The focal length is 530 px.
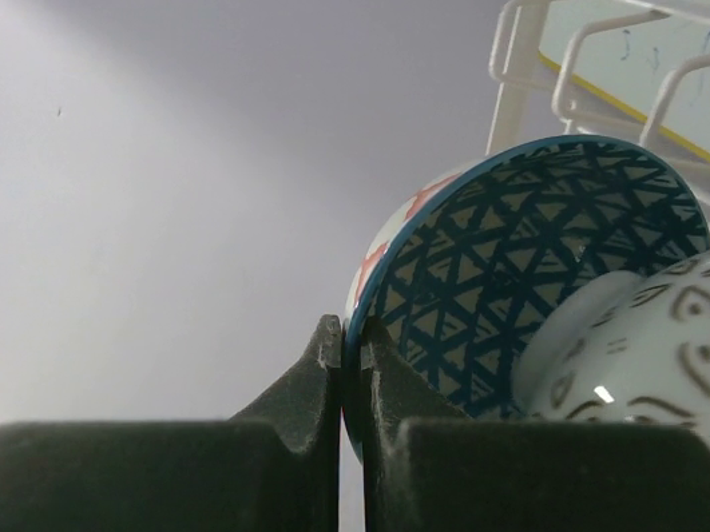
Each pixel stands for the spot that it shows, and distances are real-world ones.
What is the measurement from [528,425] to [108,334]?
639 millimetres

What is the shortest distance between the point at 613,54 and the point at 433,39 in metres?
0.156

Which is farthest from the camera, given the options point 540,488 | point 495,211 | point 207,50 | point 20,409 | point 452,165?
point 20,409

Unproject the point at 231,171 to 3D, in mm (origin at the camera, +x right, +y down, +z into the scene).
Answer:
(-127, -97, 541)

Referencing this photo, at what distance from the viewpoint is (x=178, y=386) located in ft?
1.906

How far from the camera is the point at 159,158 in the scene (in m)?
0.561

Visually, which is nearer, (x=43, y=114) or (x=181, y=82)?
(x=181, y=82)

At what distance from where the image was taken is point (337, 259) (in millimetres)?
521

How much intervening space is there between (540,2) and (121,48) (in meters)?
0.500

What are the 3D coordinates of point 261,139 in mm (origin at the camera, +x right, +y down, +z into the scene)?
(-94, -127, 530)

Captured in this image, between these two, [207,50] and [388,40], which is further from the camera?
[207,50]

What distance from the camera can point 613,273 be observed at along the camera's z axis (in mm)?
163

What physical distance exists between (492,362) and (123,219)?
50.4 cm

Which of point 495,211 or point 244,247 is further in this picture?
point 244,247

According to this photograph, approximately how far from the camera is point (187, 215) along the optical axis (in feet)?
1.831

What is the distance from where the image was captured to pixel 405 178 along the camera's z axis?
496 millimetres

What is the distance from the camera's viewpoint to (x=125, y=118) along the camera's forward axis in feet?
1.858

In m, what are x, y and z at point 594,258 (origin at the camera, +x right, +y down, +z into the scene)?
(0.084, -0.003, 0.183)

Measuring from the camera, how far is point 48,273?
24.08 inches

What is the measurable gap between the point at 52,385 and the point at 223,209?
1.034 feet

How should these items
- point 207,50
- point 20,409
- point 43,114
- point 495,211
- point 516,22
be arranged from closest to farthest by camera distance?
1. point 495,211
2. point 516,22
3. point 207,50
4. point 43,114
5. point 20,409

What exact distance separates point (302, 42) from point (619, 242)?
41.7cm

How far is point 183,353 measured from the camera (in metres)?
0.575
